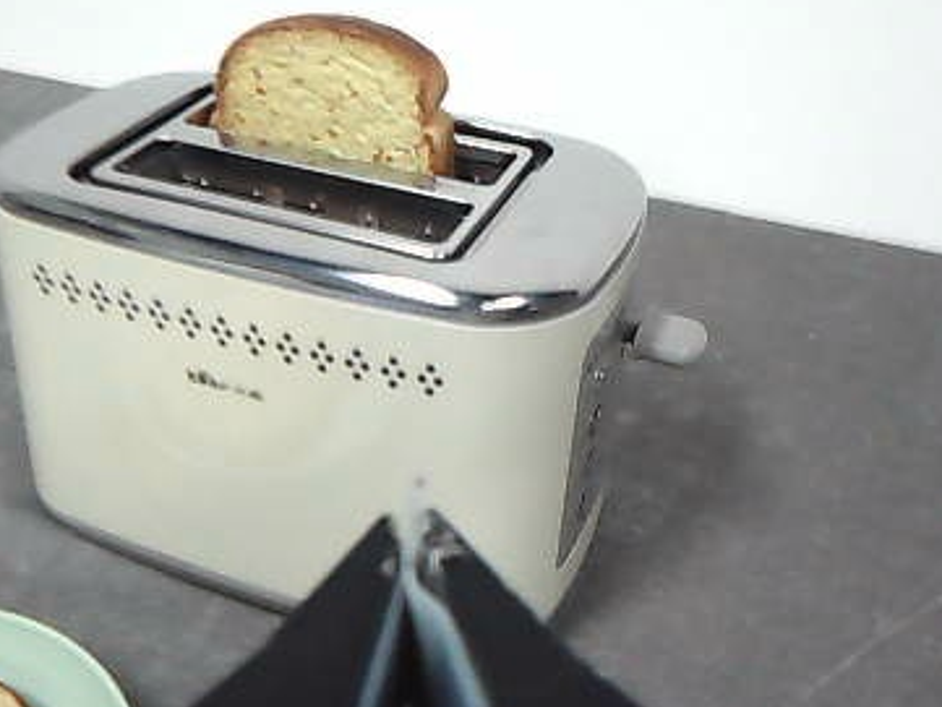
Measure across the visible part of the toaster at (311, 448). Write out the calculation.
True size ≈ 18.1 cm
Edge pixels: (285, 604), (359, 167)
Size in pixels = √((359 - 285)² + (604 - 167)²) = 443 px
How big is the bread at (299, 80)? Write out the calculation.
True size ≈ 9.2 cm
Edge pixels: (221, 67), (437, 104)
Size in pixels = √((437 - 221)² + (104 - 67)²) = 219 px
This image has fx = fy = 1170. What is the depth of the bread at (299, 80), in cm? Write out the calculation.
Distance from the camera = focal length × true size / size in pixels = 1170 × 9.2 / 219 = 49.2 cm
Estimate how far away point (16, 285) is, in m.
0.460
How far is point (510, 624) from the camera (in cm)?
10.2
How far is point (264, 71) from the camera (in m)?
0.475
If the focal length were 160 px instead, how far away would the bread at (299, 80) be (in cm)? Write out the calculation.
Distance from the camera = focal length × true size / size in pixels = 160 × 9.2 / 219 = 6.7 cm
